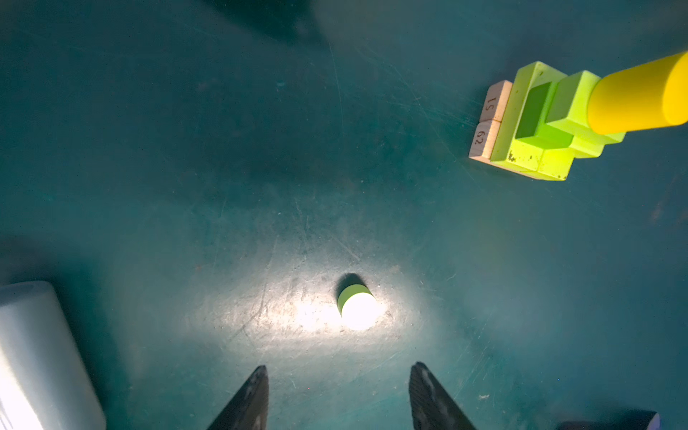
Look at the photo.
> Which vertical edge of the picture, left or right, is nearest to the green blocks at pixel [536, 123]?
right
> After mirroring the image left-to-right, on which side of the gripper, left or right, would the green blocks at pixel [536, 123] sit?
left
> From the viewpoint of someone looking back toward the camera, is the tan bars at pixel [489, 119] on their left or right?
left
